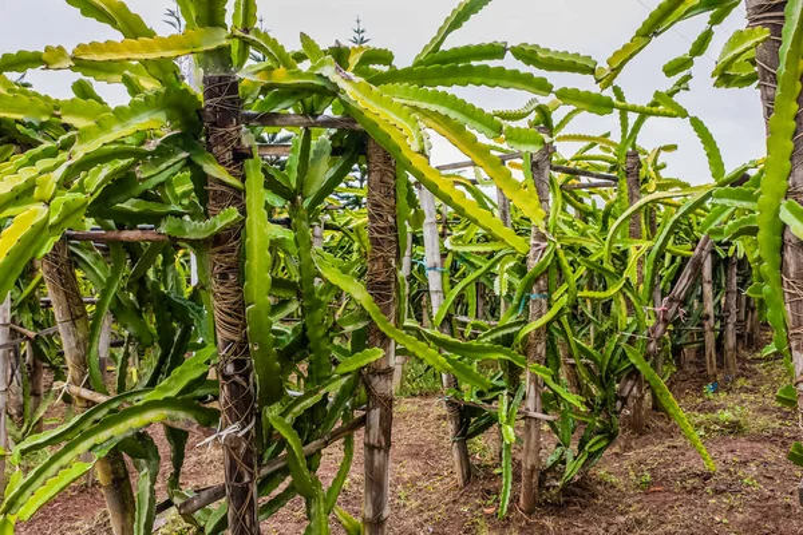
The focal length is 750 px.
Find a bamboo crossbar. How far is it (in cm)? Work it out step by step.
Location: (265, 470)
Endpoints: (161, 510), (364, 421)
Size in pixels = √((364 - 161)² + (510 - 421)²) = 222 px
Physical size ≈ 85.0 cm
Distance from the camera = focal length · physical size / size in pixels = 750 · 85.0 / 222 = 287.2 cm
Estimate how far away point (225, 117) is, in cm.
262.0
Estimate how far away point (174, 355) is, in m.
3.116
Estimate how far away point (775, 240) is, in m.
2.735
